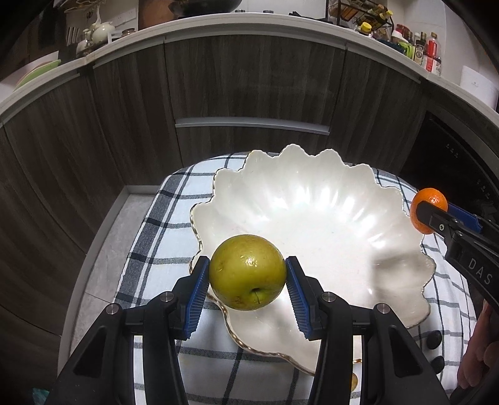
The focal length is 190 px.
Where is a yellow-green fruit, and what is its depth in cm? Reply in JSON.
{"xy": [246, 266], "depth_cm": 10.0}
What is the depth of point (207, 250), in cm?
16.9
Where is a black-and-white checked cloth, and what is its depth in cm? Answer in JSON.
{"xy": [220, 373], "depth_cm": 13.3}
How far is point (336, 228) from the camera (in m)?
0.25
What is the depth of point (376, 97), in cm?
47.6
